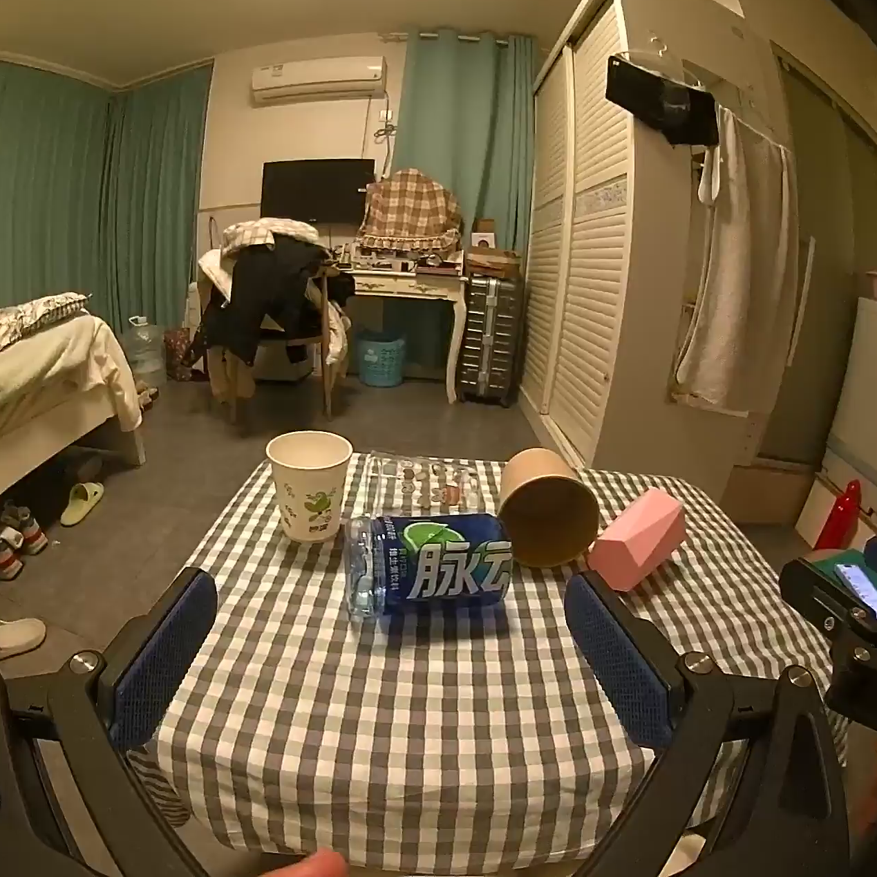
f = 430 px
Operator: open gripper how much for the white paper cup @ (308, 486)?
Robot: Probably around 2.2 inches.
Operator: How far from the blue-labelled plastic drink bottle @ (430, 567) is the table @ (406, 739)?
Robot: Close to 4.3 inches.
Operator: Compute the real length of the white paper cup @ (308, 486).
Robot: Looks like 3.9 inches.
